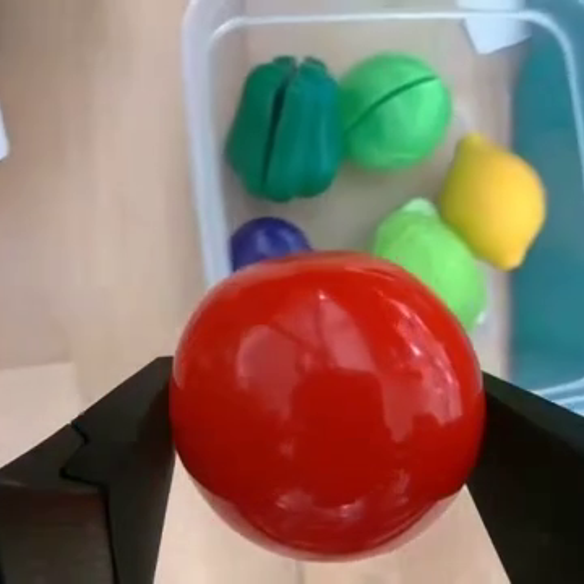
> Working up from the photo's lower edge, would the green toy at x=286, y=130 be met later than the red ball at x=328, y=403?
Yes
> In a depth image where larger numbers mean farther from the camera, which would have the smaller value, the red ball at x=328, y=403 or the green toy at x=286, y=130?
The red ball
